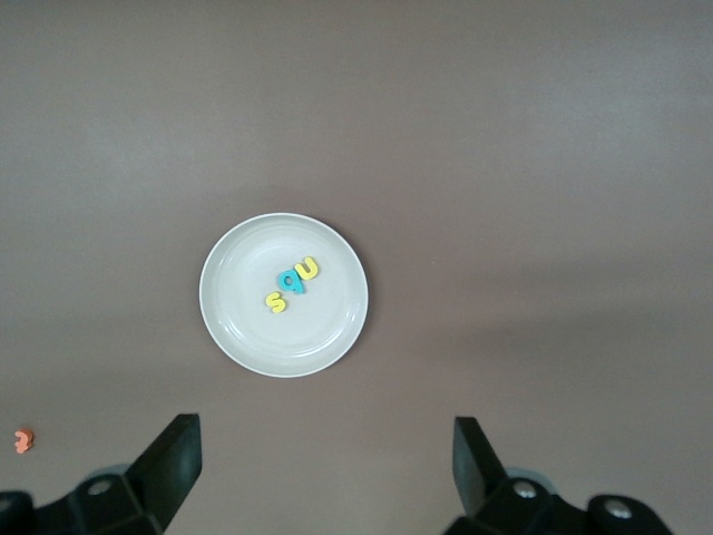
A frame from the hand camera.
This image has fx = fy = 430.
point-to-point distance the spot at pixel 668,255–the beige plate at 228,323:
542 mm.
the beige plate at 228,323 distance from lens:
529 mm.
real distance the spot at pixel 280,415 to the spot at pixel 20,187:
421 mm.
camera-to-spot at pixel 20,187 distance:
513 mm.
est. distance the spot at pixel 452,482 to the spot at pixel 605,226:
380 mm.
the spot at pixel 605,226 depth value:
512 mm.
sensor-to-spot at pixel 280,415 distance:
560 mm.
